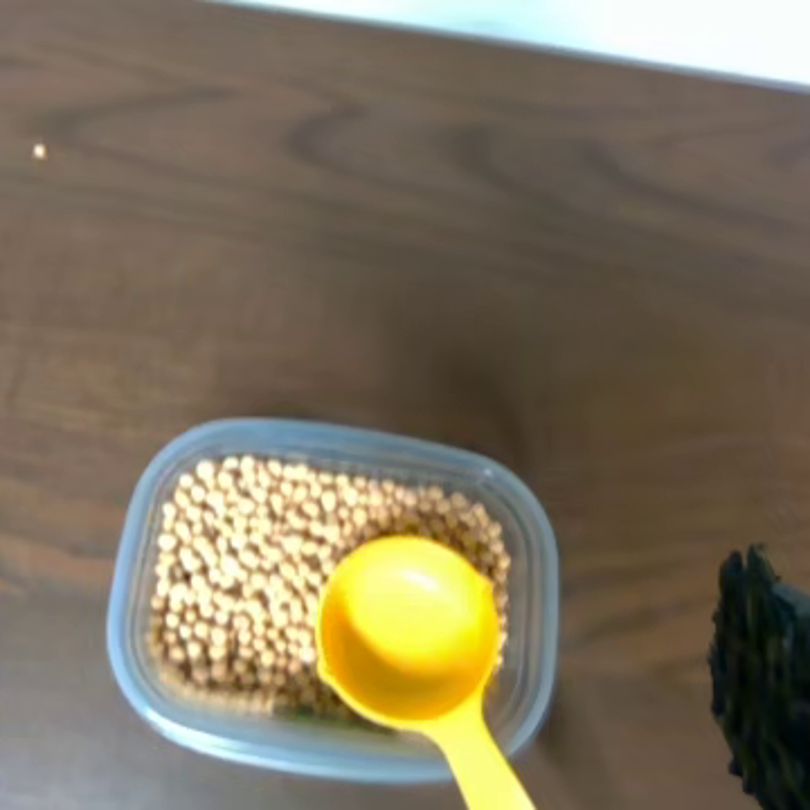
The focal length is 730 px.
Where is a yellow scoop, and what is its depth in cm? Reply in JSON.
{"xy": [408, 628], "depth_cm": 26.8}
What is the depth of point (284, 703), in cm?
27.9
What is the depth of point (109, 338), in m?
0.364
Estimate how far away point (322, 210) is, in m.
0.394
